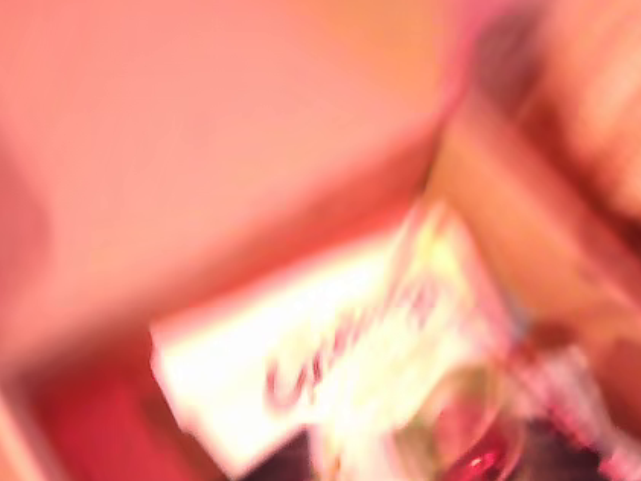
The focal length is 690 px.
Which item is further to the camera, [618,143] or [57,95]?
[618,143]

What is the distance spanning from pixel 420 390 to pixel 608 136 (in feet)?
0.495

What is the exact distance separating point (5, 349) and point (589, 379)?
20.8cm

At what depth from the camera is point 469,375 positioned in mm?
252

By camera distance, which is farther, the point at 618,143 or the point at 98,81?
the point at 618,143

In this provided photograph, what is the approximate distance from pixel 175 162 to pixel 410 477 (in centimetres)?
13.3

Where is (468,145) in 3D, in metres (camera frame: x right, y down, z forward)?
(0.062, -0.040, 0.288)

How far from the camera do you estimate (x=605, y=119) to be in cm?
30.4

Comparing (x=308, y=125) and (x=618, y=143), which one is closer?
(x=308, y=125)

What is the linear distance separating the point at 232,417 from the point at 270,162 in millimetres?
91

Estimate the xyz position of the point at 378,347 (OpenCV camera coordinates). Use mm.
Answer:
(22, 40, 255)

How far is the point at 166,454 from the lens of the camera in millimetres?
247

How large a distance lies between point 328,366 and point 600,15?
0.187 m

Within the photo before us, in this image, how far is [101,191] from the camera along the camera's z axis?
0.230 meters

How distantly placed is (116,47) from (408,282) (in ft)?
0.451

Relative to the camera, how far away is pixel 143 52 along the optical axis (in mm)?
262

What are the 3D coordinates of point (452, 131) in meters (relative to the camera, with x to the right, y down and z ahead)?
(0.055, -0.045, 0.286)

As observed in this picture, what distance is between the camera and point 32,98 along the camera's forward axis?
0.249 meters

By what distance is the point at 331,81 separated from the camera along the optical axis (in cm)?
25.9

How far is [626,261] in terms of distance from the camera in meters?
0.302

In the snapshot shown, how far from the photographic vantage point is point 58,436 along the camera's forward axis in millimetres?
248
